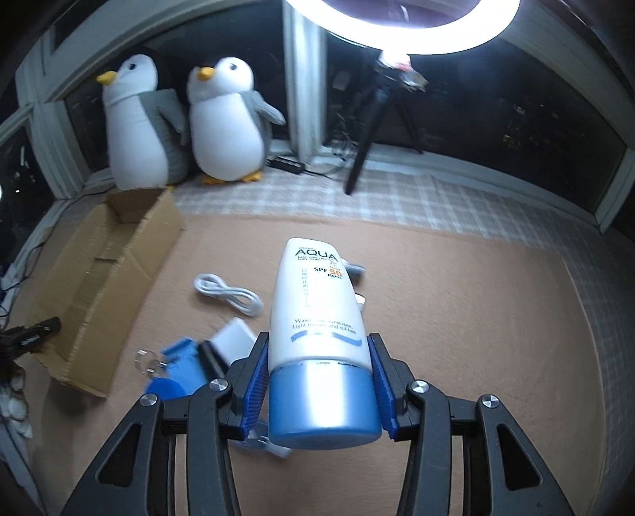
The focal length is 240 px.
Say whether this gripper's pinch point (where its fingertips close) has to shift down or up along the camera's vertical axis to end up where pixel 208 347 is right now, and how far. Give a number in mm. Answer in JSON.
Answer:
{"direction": "down", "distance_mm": 26}

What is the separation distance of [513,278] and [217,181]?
46.9 cm

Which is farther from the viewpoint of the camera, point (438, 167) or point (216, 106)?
point (438, 167)

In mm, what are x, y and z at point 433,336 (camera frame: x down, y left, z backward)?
(58, -110, -212)

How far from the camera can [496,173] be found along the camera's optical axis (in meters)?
0.385

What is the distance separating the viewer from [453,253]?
27.3cm

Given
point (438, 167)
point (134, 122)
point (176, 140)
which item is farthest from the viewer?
point (438, 167)

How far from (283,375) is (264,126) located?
1.168 feet

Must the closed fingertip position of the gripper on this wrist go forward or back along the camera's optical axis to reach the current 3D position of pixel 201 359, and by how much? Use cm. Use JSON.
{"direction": "forward", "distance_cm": 5.8}

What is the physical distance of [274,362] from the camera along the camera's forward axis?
92 mm

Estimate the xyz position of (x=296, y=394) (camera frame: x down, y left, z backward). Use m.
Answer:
(0.041, 0.008, -0.078)

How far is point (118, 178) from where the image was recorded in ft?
1.022

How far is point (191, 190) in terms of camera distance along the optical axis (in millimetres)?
362

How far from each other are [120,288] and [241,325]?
13.8 cm

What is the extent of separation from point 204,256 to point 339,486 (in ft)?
0.900

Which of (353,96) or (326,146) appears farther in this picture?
(326,146)

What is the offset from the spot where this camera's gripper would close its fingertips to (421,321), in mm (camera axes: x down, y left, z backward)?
(8, -99, -92)

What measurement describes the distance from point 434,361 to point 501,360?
8.4cm

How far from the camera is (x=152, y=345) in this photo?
0.667 feet

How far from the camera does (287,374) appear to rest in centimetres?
8.5

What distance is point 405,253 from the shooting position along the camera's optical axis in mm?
272

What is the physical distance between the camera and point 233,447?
0.155m

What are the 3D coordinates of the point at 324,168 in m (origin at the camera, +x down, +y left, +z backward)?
(-0.178, -0.009, -0.381)

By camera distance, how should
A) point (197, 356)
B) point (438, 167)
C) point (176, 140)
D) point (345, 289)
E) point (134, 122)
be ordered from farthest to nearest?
point (438, 167) > point (176, 140) > point (134, 122) > point (197, 356) > point (345, 289)

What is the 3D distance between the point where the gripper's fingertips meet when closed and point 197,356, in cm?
13.4

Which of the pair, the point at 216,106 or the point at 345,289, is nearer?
the point at 345,289

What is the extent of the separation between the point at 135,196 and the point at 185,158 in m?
0.124
